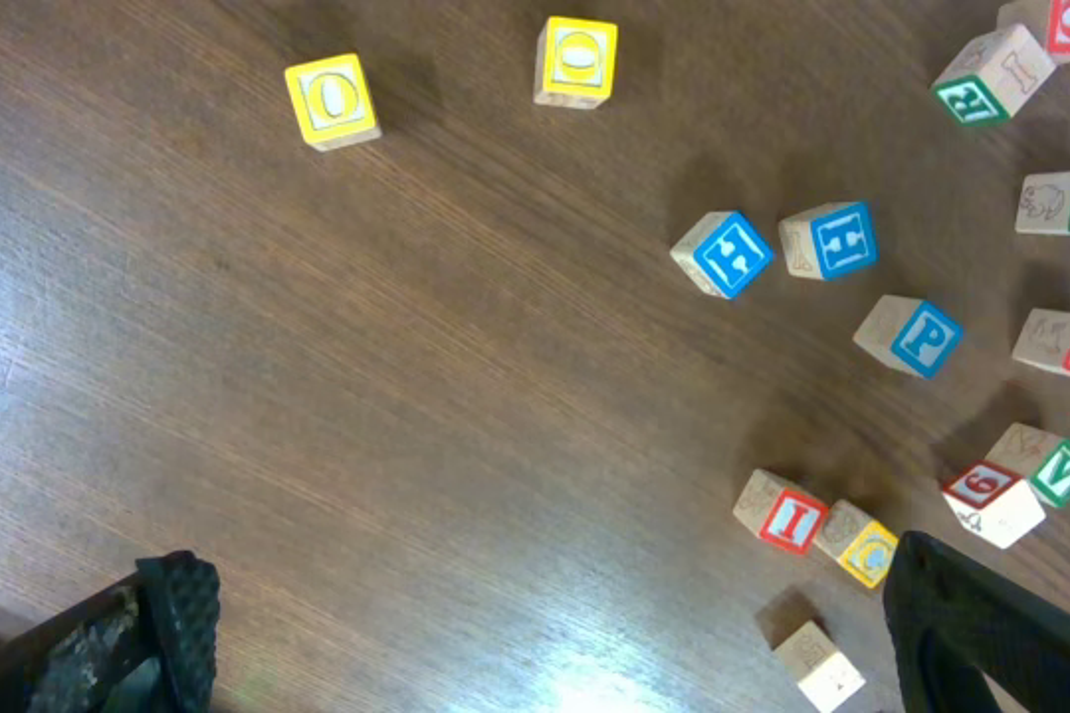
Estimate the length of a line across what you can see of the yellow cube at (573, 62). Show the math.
True size ≈ 3.2 cm
Edges: (538, 59), (613, 67)
Apparent size = √((613 − 538)² + (67 − 59)²) = 75 px
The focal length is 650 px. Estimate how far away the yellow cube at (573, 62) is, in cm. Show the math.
Depth = focal length × true size ÷ apparent size = 650 × 3.2 ÷ 75 = 27.7 cm
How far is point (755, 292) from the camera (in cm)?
33.6
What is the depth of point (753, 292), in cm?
33.6
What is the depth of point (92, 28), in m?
0.273
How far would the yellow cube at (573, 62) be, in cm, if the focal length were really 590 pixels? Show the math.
Depth = focal length × true size ÷ apparent size = 590 × 3.2 ÷ 75 = 25.2 cm
